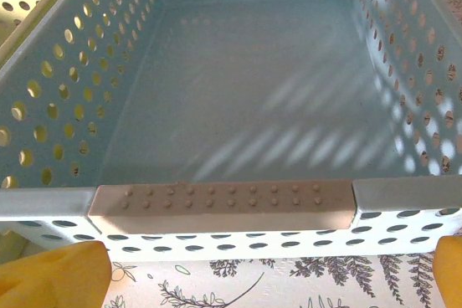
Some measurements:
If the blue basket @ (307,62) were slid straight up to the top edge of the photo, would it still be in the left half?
no

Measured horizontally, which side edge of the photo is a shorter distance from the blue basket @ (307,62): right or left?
right

